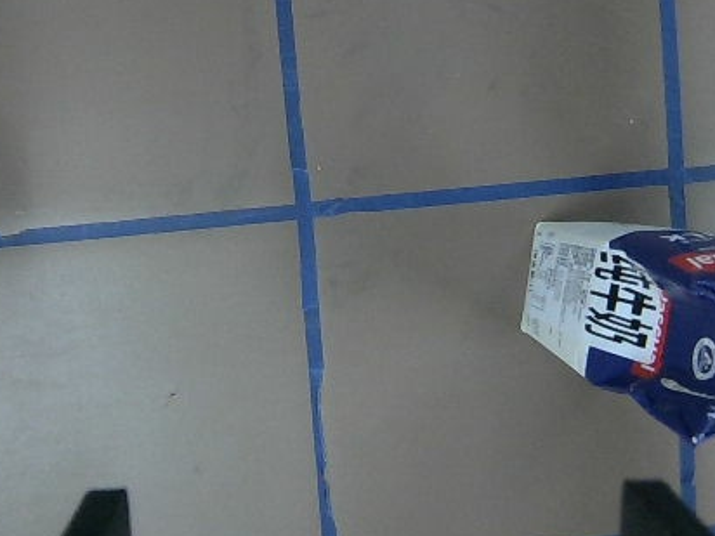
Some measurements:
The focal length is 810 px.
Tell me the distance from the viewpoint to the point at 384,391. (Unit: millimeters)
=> around 526 mm
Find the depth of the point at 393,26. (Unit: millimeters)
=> around 489 mm
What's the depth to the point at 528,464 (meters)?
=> around 0.543 m
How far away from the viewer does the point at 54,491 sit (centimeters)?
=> around 51.9 cm
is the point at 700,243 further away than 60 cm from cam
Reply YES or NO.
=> NO
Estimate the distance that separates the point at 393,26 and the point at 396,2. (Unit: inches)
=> around 0.6 in
